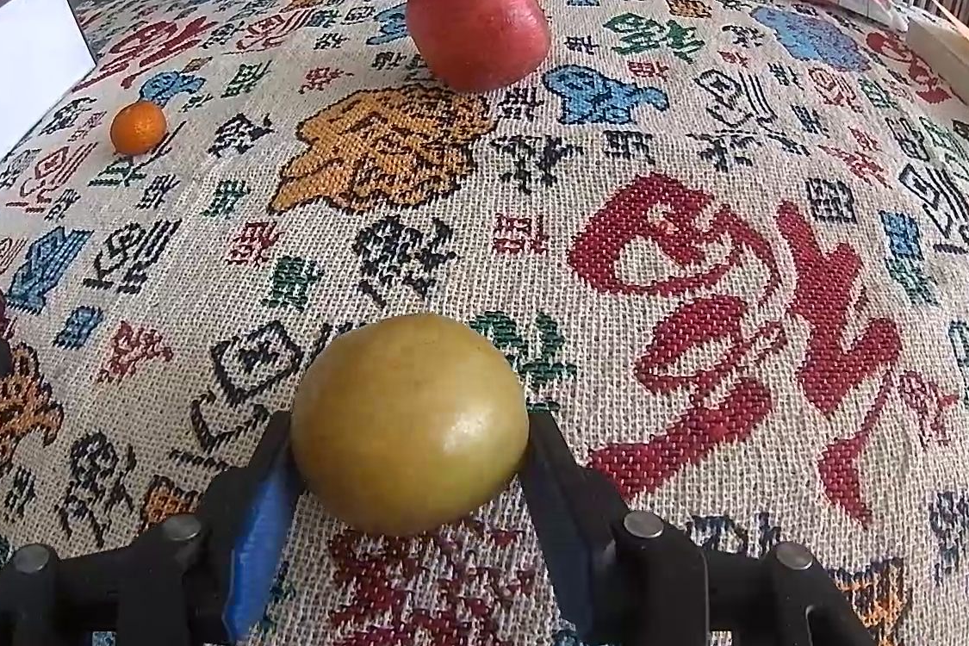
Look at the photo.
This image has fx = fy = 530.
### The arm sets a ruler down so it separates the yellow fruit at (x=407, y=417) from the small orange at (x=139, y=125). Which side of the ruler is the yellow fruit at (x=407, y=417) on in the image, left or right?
right

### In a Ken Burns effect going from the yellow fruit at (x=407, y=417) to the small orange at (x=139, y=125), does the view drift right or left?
left

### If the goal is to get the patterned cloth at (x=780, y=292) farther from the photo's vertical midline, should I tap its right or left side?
left

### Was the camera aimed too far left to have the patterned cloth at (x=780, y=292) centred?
yes

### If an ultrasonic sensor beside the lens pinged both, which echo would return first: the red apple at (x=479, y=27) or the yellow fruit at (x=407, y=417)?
the yellow fruit

